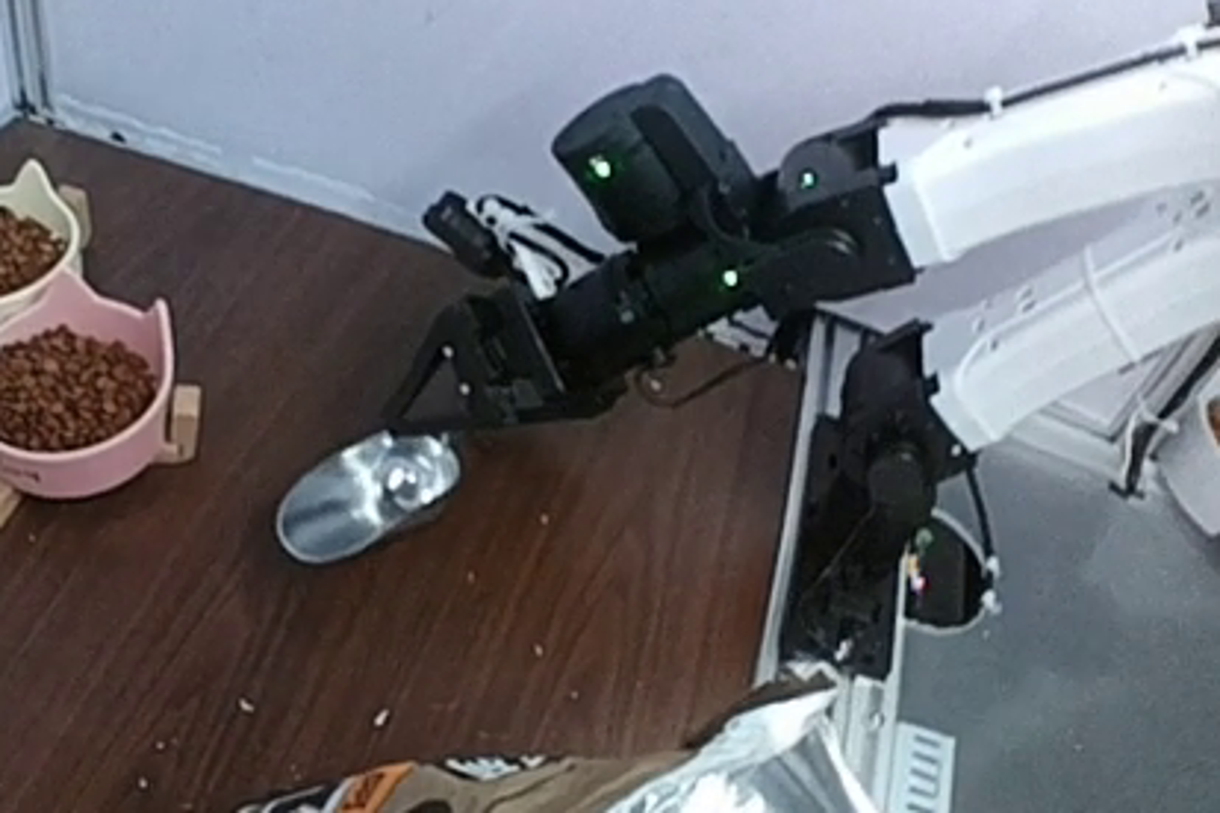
Query: is the scoop located at (x=390, y=481) over 9 cm wide
Answer yes or no.
Result: No.
Query: real length of the scoop located at (x=390, y=481) (centimeters)? A rough figure will do. Reply in plain English.
Result: The estimated length of the scoop located at (x=390, y=481) is 11 cm.
Query: What's the camera depth reading for the scoop located at (x=390, y=481) (centimeters)? A rough figure will do. Reply in plain English.
Result: Measured from the camera, the scoop located at (x=390, y=481) is 51 cm away.
Query: depth of the pink bowl located at (x=83, y=472)
Report lengths in centimeters. A rough figure will do. Reply in plain English.
Result: The camera is separated from the pink bowl located at (x=83, y=472) by 51 cm.
